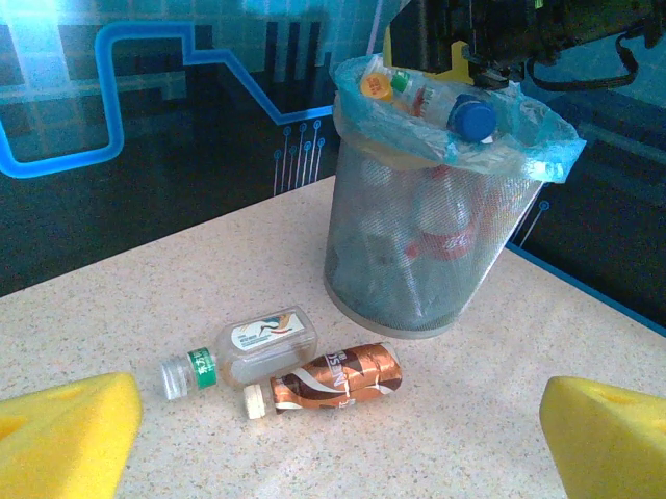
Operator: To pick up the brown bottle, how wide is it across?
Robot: Somewhere near 1.9 inches.
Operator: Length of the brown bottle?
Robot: About 6.3 inches.
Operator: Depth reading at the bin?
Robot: 17.9 inches, roughly.
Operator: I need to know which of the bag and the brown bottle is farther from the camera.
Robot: The brown bottle is the more distant one.
